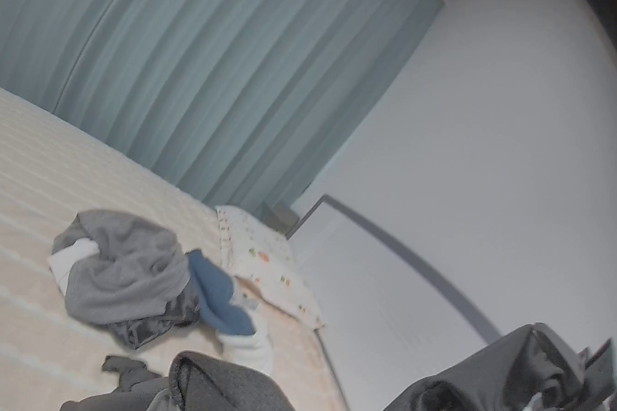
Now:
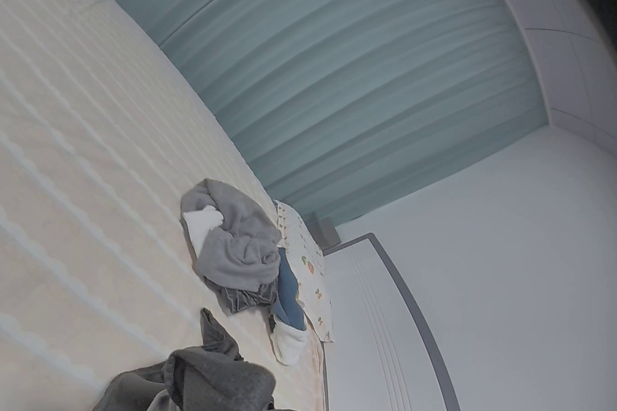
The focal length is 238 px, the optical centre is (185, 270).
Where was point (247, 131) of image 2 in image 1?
[165, 152]
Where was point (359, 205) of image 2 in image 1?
[304, 174]
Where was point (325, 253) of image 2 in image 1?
[288, 236]
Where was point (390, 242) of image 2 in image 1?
[347, 194]
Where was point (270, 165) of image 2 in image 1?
[202, 175]
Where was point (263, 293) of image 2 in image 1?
[172, 312]
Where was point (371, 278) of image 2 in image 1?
[342, 239]
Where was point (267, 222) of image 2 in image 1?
[154, 229]
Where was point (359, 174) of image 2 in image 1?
[290, 145]
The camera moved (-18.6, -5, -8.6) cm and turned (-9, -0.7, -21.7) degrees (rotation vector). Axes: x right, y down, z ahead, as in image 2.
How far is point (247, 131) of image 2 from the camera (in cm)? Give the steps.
Match in image 1: (165, 152)
Lens distortion: too large to triangulate
Depth ≈ 136.4 cm
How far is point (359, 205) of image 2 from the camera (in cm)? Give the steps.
Match in image 1: (304, 174)
Lens distortion: too large to triangulate
Depth ≈ 142.2 cm
